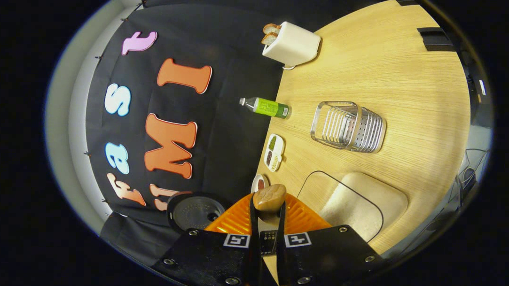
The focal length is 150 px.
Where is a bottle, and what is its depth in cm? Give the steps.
Location: (265, 107)
Endpoints: (239, 101), (288, 111)
Apparent span = √((288 - 239)² + (111 - 101)²) = 50 px
Physical span ≈ 18.7 cm
Depth = focal length · physical span / apparent span = 150 · 18.7 / 50 = 56.1 cm
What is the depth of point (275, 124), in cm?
73.3
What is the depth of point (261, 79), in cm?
75.9
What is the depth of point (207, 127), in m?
0.727
